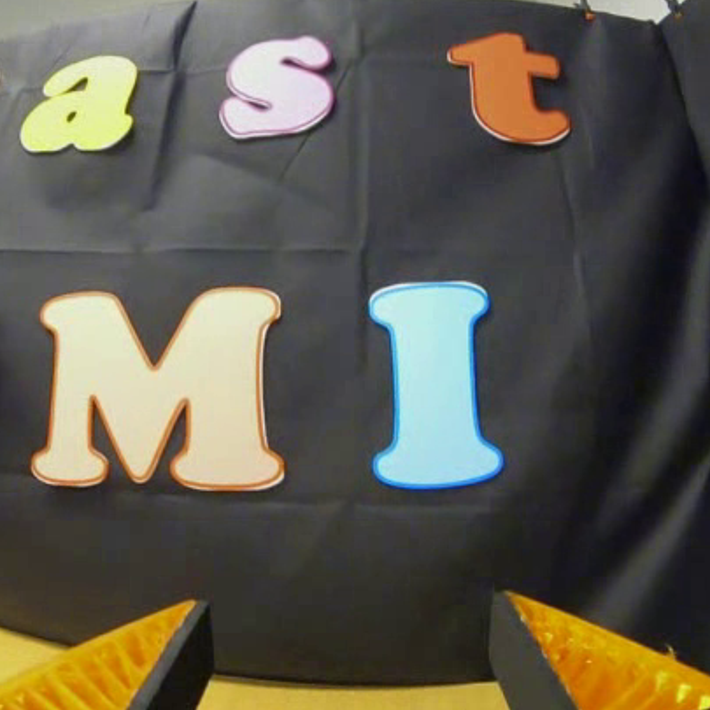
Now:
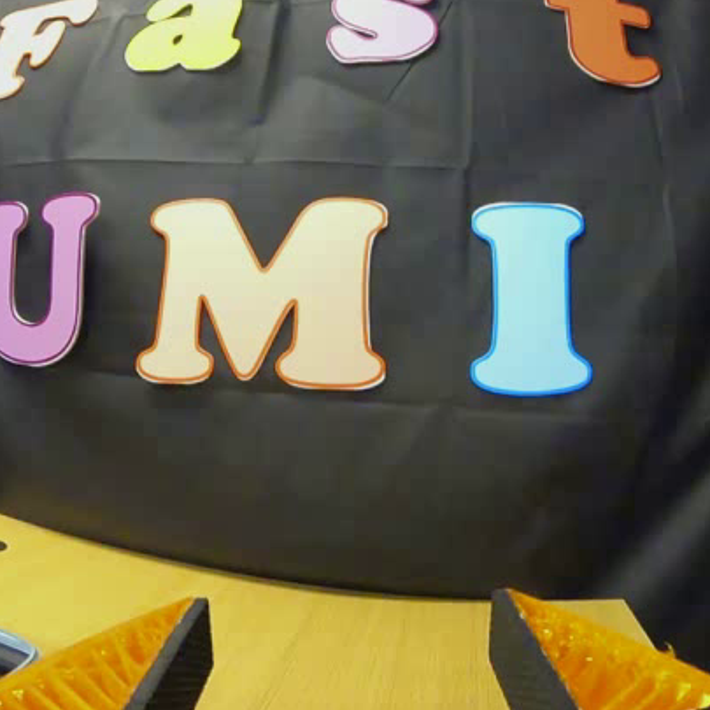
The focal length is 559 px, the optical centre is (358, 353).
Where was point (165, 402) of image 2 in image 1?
[65, 503]
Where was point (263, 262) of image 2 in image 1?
[153, 359]
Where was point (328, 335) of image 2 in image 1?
[223, 435]
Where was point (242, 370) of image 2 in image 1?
[137, 472]
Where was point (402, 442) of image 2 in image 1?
[307, 541]
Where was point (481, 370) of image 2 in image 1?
[384, 465]
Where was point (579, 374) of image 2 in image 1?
[489, 461]
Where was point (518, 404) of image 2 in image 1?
[425, 497]
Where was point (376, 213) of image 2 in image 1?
[268, 302]
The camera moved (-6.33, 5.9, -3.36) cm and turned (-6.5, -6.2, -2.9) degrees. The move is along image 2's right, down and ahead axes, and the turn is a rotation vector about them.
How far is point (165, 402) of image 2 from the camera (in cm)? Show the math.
In image 1: (65, 503)
Lens distortion: too large to triangulate
Depth by eye: about 80.4 cm
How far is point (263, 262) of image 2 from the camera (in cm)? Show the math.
In image 1: (153, 359)
Lens distortion: too large to triangulate
Depth by eye: about 80.1 cm
